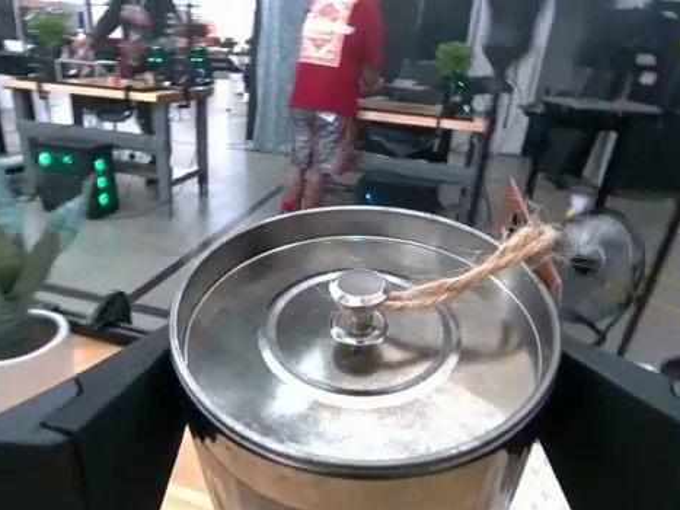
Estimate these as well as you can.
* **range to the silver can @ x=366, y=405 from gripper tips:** 2.7 centimeters
